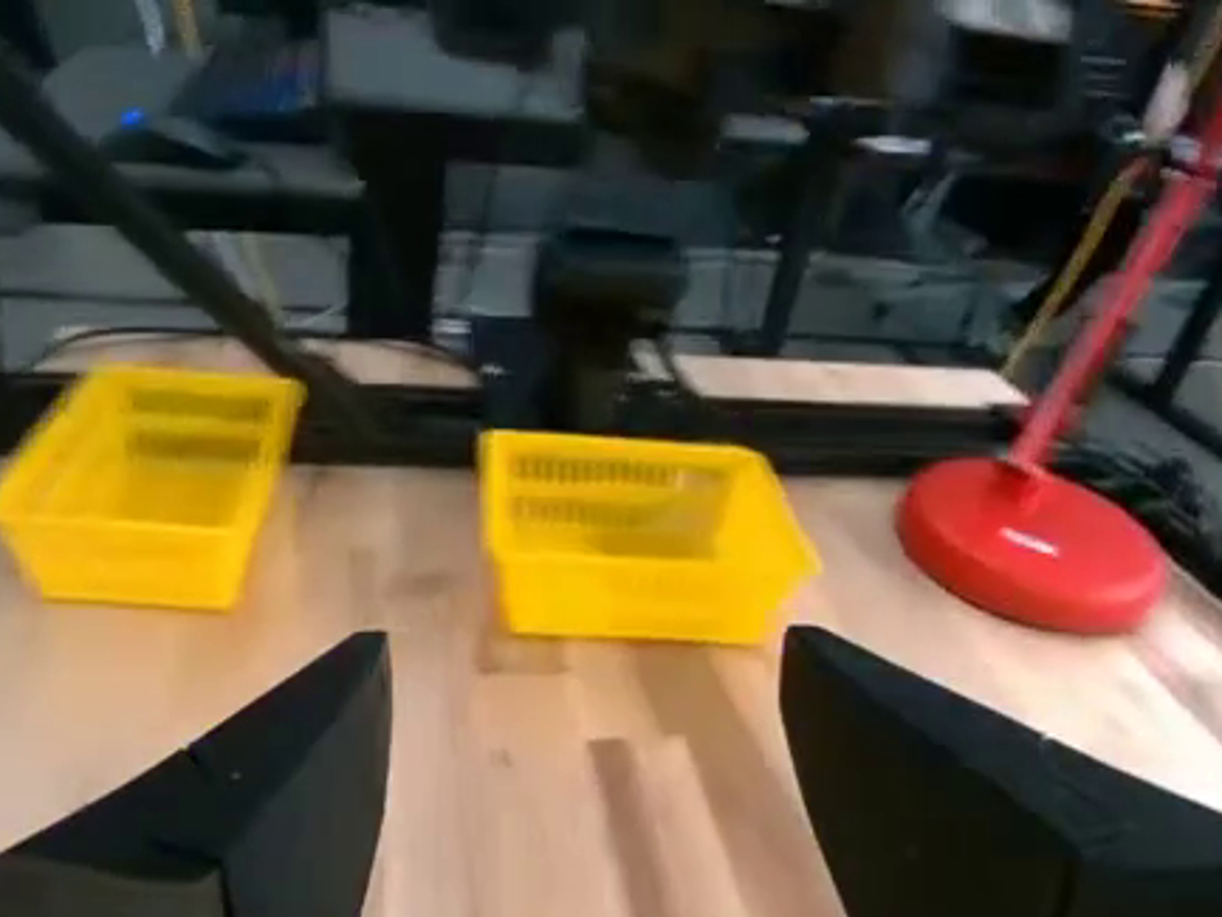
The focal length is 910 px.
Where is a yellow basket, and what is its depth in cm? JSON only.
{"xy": [159, 548], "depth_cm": 41.3}
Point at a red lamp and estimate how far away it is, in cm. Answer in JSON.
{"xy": [1011, 534], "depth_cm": 52.7}
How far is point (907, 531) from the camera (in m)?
0.550
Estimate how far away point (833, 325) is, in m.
3.237
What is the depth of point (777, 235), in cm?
334.8
